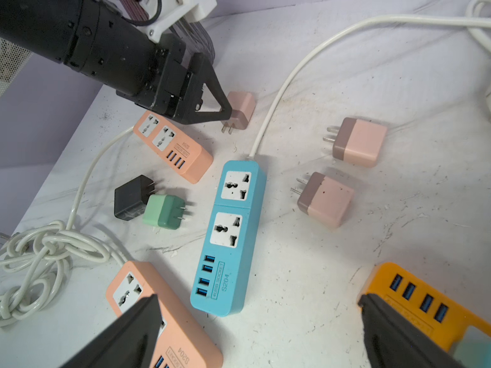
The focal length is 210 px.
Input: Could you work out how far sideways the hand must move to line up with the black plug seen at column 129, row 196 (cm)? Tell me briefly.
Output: Looks like 19.1 cm left.
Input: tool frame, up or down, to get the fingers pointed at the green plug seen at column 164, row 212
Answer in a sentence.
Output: In the gripper frame, pointing straight at the green plug seen at column 164, row 212 requires the gripper to move down.
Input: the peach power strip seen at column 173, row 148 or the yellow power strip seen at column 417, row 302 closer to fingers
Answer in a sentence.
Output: It's the yellow power strip that's closer.
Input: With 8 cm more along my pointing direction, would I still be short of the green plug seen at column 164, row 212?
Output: Yes
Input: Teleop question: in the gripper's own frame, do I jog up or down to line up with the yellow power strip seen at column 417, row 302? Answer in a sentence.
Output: Go down.
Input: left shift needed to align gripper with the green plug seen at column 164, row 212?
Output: Yes
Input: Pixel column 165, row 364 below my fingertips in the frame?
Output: Yes.
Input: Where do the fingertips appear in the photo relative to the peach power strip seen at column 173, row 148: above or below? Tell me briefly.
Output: In the photo, the fingertips are below the peach power strip seen at column 173, row 148.
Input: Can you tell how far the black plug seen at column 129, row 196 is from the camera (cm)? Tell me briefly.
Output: Roughly 31.4 cm.
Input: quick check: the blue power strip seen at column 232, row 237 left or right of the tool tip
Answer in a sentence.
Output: I'm going with left.
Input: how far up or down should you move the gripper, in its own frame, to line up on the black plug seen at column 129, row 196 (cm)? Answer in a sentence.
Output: The TCP, moving up or down in the gripper's frame to center on the black plug seen at column 129, row 196, needs to go 6.5 cm down.
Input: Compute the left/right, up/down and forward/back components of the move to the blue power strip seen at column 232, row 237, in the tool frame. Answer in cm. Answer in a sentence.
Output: You'd move 2.9 cm left, 6.3 cm down and 12.3 cm forward.
